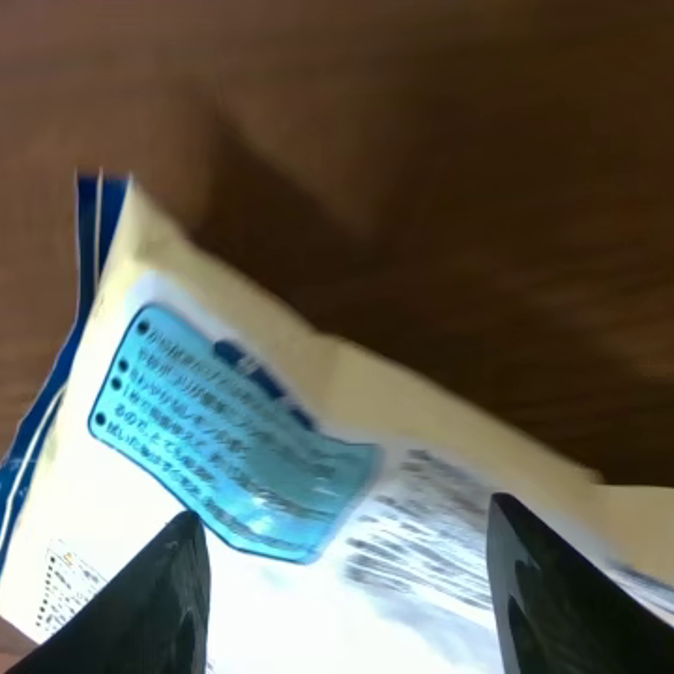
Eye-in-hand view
Do I correct left or right to get aligned with the bag located at (212, 410)?
Answer: left
wrist camera vertical offset from the gripper axis to the bag located at (212, 410)
(in centimeters)
Answer: up 0.4
Estimate the camera's range to the bag located at (212, 410). (in centimeters) Leave out the unit.
Answer: 12.6
